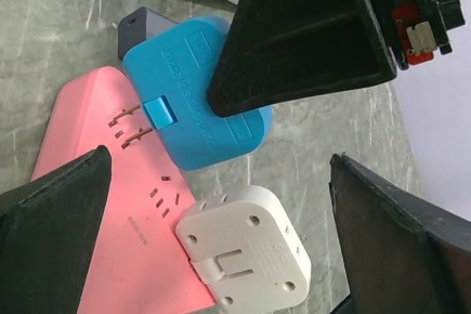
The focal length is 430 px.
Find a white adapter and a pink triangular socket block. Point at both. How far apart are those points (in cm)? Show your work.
White adapter: at (238, 237), depth ≈ 20.8 cm
Pink triangular socket block: at (142, 282), depth ≈ 19.1 cm
Offset in the image plane ≈ 4.6 cm
Depth offset = 20.8 − 19.1 = 1.7 cm
Total distance = √(offset in the image plane² + depth offset²) = √(4.6² + 1.7²) = 4.9 cm
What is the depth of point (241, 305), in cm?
22.0
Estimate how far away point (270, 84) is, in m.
0.167
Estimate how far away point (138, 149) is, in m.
0.217
